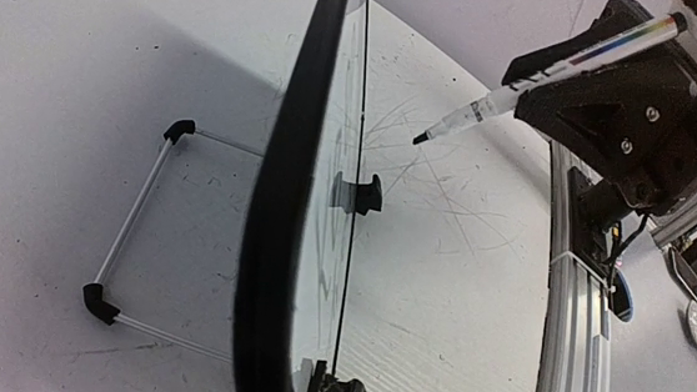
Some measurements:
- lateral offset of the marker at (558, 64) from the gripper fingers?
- 10.4 cm right
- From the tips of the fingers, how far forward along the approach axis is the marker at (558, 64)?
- 8.8 cm
